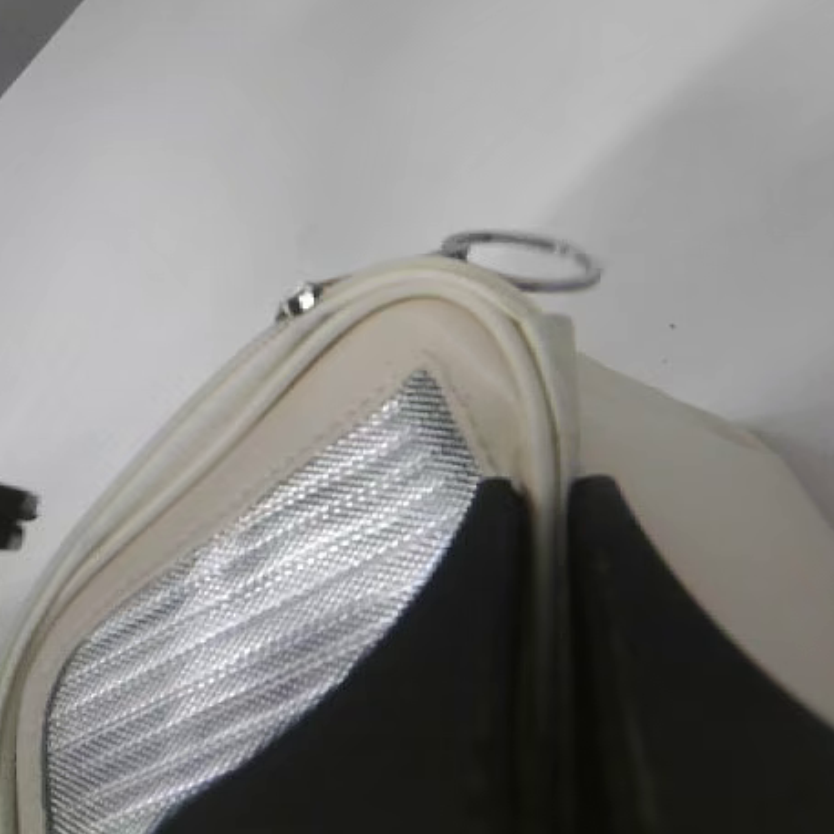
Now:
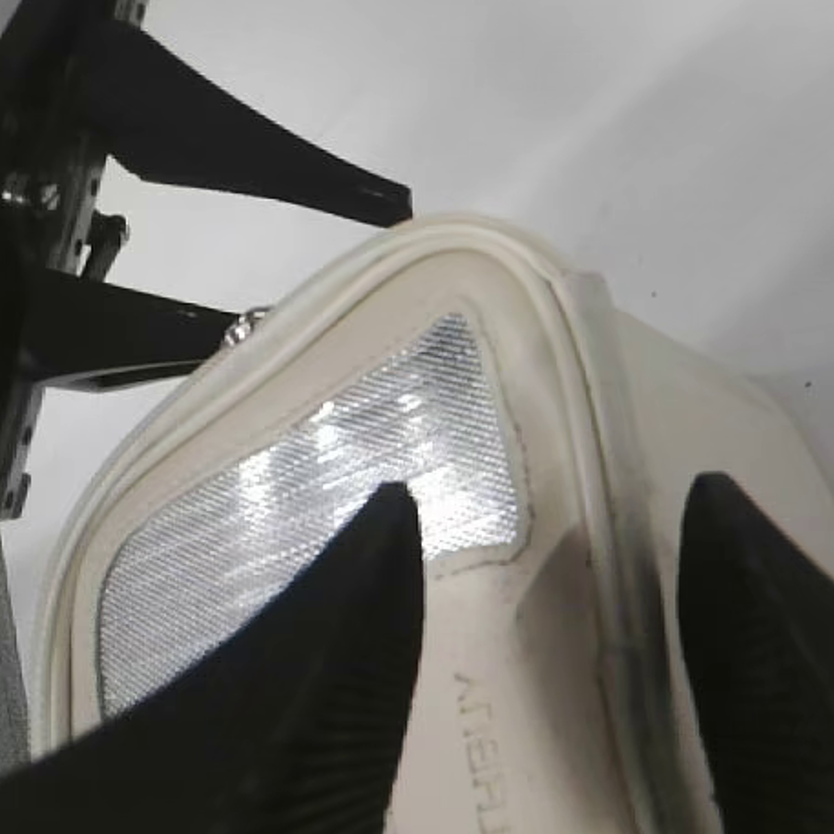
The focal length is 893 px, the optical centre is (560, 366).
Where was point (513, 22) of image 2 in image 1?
[505, 56]
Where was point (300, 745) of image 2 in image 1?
on the gripper
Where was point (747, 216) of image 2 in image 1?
[757, 252]
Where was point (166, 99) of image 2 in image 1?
moved
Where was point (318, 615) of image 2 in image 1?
on the gripper
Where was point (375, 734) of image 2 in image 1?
on the gripper
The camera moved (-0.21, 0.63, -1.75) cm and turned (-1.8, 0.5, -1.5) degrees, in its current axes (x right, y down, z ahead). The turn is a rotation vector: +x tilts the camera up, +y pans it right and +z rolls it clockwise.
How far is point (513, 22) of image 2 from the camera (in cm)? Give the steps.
Match in image 1: (505, 56)
Lens distortion: small
Without the rotation = (505, 56) rotated by (1.8, -0.5, 1.5) degrees = (505, 23)
Parallax in x = 505 − 513 = -8 px, too small to triangulate
Depth by eye ≈ 31.7 cm
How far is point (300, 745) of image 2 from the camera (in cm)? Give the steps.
Match in image 1: it moves with the camera, so can't triangulate
Depth by eye ≈ 6.9 cm
